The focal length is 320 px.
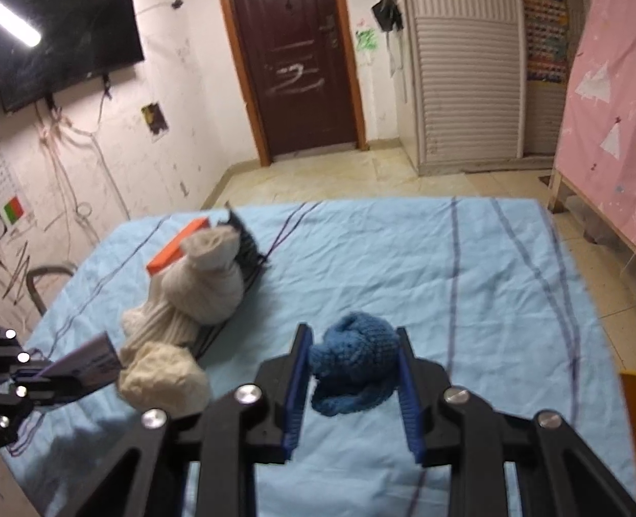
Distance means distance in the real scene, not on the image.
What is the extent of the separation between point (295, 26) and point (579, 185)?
2.19m

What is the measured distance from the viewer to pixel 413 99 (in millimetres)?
1662

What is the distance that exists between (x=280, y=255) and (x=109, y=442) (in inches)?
8.69

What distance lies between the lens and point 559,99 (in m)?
1.49

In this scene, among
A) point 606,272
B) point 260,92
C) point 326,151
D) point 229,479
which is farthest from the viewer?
point 326,151

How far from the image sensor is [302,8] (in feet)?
5.98

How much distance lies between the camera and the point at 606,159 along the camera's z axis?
2.844 ft

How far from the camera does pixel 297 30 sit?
1.95 m

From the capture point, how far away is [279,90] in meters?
2.26

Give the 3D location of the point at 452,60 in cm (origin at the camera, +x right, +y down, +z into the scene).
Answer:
(75.7, -117.7, 145.5)

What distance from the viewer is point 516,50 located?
132.6cm

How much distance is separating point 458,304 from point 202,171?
7.503 feet

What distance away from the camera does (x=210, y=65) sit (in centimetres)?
207.1

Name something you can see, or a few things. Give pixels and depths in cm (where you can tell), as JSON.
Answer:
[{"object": "wall-mounted television", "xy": [65, 37]}, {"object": "table", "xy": [447, 273], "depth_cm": 22.6}, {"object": "blue knit ball", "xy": [352, 369], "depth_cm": 9.8}, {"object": "brown door", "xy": [294, 58], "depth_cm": 209.0}]

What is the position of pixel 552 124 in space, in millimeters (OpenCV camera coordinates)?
(1630, -972, 1615)

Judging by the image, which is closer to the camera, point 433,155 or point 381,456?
point 381,456

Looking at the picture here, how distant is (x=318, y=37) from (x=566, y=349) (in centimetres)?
252.5

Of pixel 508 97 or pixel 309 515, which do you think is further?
pixel 508 97
